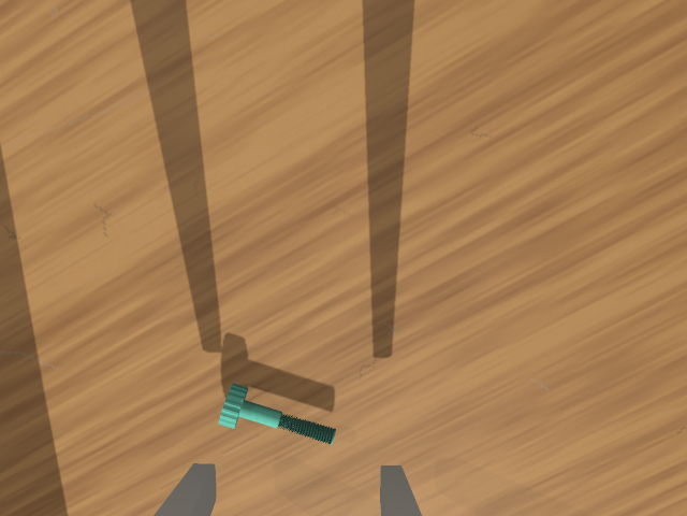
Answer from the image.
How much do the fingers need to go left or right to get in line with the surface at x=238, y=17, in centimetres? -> left 1.2 cm
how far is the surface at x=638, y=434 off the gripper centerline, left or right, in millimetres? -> right 80 mm
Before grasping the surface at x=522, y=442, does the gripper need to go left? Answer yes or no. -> no
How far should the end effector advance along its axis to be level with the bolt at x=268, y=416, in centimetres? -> 1.0 cm
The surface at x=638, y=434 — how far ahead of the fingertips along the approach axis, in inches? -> 0.6 in
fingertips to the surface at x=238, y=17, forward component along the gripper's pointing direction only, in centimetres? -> 1.6 cm
